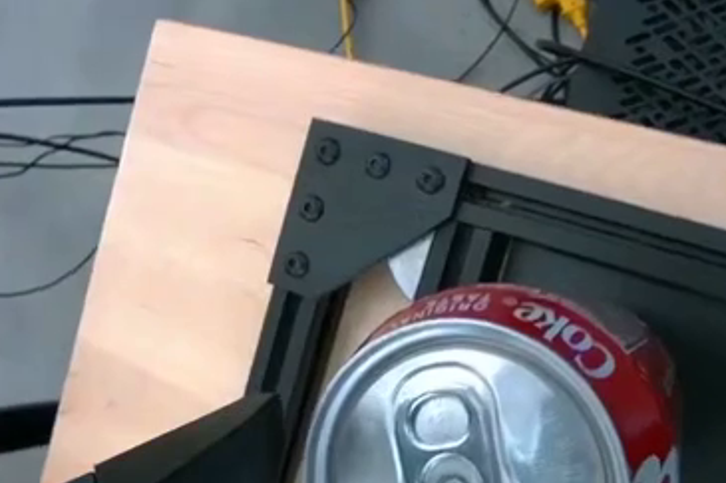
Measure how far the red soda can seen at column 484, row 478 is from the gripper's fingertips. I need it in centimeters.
That's about 1.3 centimeters.
